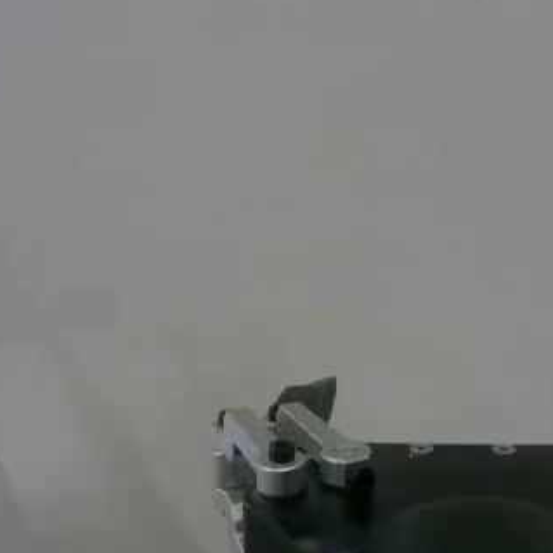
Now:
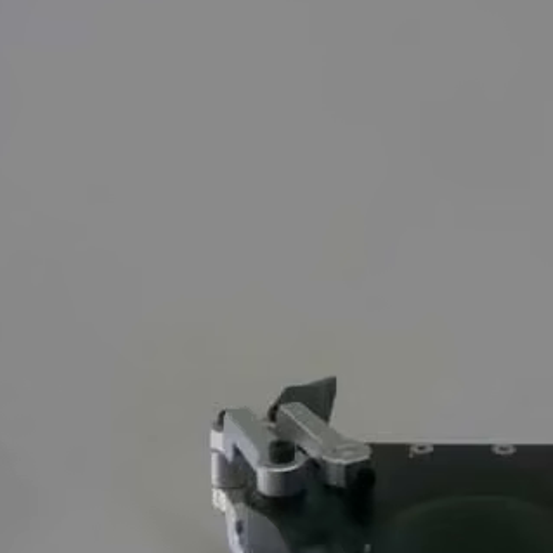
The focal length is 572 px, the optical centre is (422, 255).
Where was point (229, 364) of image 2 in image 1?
[204, 298]
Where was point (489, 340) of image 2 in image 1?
[458, 363]
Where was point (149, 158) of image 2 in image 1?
[196, 72]
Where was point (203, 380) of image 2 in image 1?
[173, 303]
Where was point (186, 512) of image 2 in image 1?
[113, 419]
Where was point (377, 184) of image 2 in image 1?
[407, 180]
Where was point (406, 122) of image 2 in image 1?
[457, 132]
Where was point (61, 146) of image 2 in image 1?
[112, 27]
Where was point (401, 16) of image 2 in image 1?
[490, 29]
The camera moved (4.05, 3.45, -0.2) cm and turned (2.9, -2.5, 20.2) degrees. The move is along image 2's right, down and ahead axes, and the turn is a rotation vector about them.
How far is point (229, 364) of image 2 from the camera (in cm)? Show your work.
Match in image 1: (204, 298)
Lens distortion: small
Corrected for the turn = (204, 298) rotated by (-2.9, 2.5, -20.2) degrees = (263, 394)
Parallax in x = 263 - 229 = 34 px
Pixels from centre = 263 - 422 = -159 px
Depth = (focal length * move right - pixels from centre * move ahead) / parallax = (572 * 4.05 - (-159) * (-0.2)) / 34 = (2316.6 - 31.8) / 34 = 2284.8 / 34 = 67.2 cm
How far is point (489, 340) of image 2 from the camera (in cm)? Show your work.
Match in image 1: (458, 363)
Lens distortion: small
Corrected for the turn = (458, 363) rotated by (-2.9, 2.5, -20.2) degrees = (524, 369)
Parallax in x = 524 - 489 = 35 px
Pixels from centre = 524 - 422 = 102 px
Depth = (focal length * move right - pixels from centre * move ahead) / parallax = (572 * 4.05 - 102 * (-0.2)) / 35 = (2316.6 - (-20.4)) / 35 = 2337 / 35 = 66.8 cm
